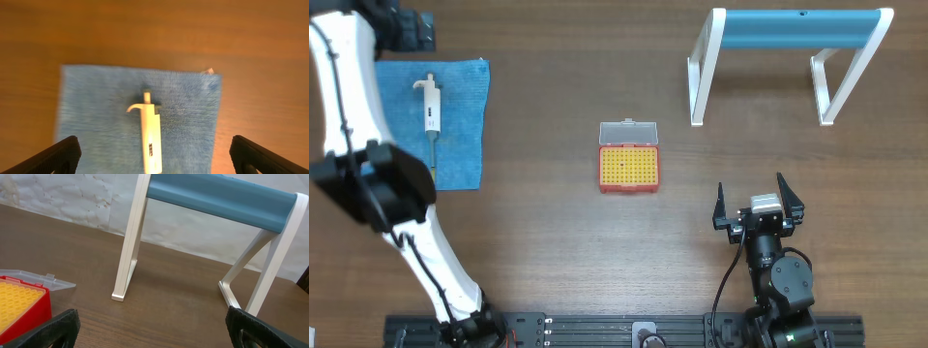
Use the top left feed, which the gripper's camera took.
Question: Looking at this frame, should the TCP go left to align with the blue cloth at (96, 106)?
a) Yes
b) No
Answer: a

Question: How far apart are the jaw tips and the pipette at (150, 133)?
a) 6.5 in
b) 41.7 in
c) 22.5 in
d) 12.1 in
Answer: a

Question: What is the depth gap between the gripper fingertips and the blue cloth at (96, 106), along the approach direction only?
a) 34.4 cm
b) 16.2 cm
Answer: b

